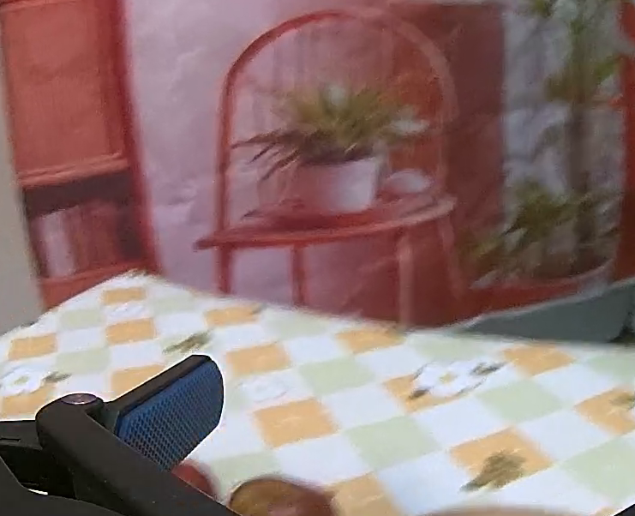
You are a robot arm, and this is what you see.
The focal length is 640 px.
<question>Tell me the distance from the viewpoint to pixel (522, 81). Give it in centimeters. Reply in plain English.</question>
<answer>Pixel (522, 81) is at a depth of 111.5 cm.</answer>
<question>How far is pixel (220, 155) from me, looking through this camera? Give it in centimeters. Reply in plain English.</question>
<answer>The distance between the lens and pixel (220, 155) is 101.1 cm.</answer>
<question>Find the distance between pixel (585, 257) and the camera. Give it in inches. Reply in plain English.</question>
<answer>In camera coordinates, pixel (585, 257) has a depth of 50.2 in.</answer>
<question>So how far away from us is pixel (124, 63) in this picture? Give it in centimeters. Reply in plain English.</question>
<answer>Pixel (124, 63) has a depth from the camera of 92.0 cm.</answer>
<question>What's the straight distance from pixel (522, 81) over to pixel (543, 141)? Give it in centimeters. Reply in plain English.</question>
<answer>The distance of pixel (522, 81) from pixel (543, 141) is about 13.0 cm.</answer>
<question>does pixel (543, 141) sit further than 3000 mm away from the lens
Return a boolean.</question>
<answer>False</answer>
